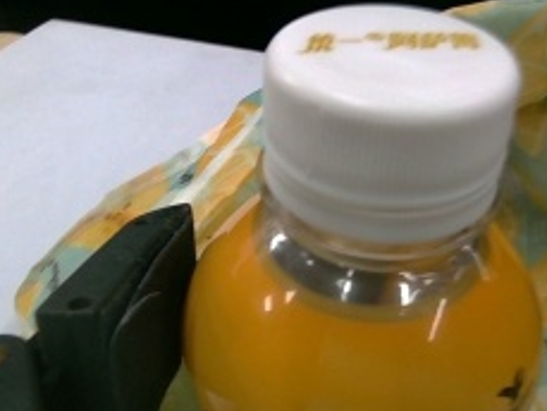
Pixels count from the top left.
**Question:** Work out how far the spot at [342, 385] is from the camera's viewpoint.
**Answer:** 61 millimetres

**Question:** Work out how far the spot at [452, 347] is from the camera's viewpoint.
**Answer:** 61 millimetres

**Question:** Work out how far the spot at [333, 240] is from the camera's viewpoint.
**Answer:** 61 millimetres

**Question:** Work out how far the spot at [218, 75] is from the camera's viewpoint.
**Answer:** 410 millimetres

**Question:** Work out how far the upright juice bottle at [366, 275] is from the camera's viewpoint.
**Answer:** 61 millimetres

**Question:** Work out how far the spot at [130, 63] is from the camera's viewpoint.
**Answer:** 425 millimetres

